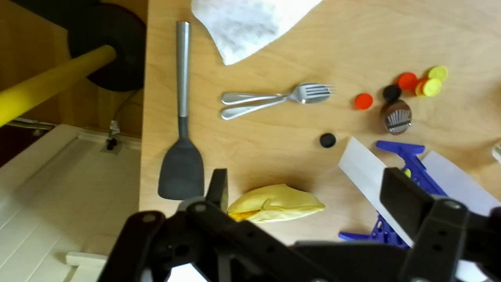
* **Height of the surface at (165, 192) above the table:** 4.6cm.
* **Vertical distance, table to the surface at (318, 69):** 0.0cm.
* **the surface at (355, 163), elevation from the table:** 4.0cm.
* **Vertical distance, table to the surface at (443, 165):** 4.5cm.
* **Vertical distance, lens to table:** 49.9cm.
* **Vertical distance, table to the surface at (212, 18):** 2.5cm.
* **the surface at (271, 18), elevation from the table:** 5.7cm.
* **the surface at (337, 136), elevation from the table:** 0.0cm.
